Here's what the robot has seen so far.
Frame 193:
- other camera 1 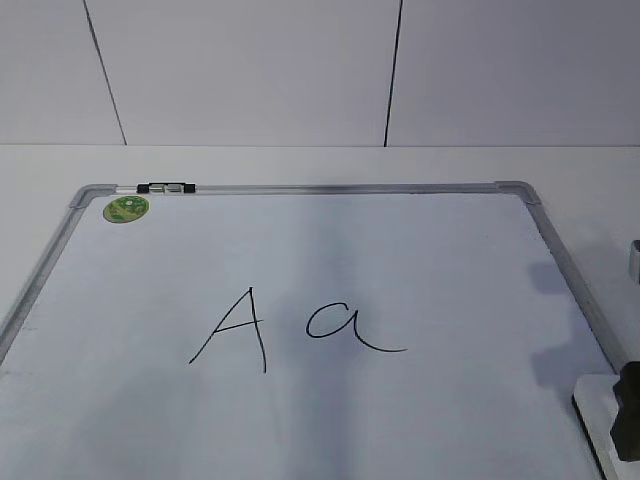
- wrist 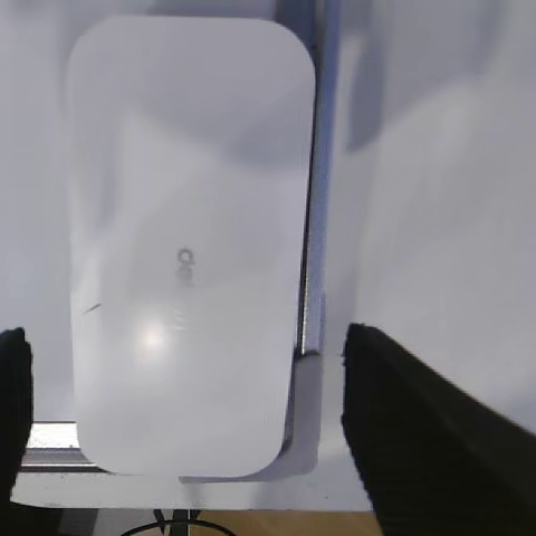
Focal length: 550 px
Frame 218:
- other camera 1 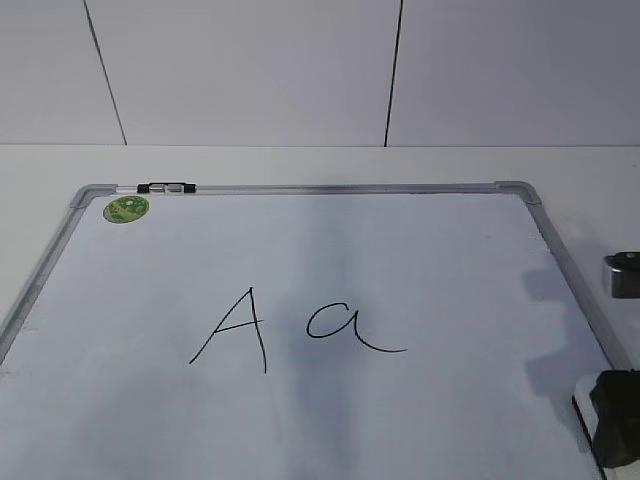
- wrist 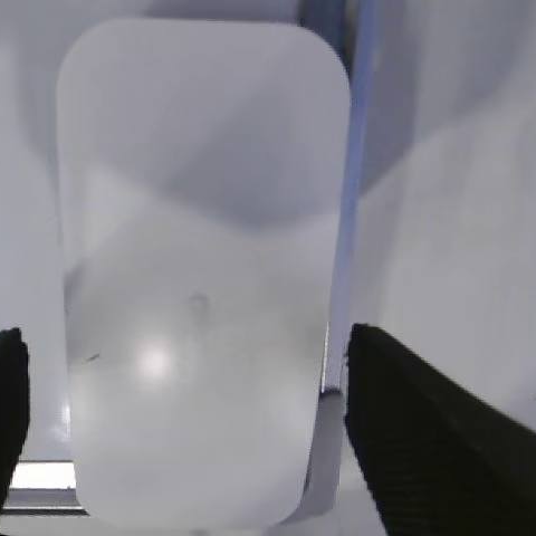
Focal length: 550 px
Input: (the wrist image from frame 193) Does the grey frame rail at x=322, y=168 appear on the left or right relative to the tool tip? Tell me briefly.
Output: Right, as far as I can tell.
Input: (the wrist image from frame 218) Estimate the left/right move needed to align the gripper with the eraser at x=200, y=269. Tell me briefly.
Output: Roughly 3mm right.
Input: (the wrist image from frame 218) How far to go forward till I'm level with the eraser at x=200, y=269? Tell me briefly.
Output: Close to 7mm.
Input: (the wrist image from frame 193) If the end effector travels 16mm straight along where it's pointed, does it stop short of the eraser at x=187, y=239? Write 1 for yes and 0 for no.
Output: 1
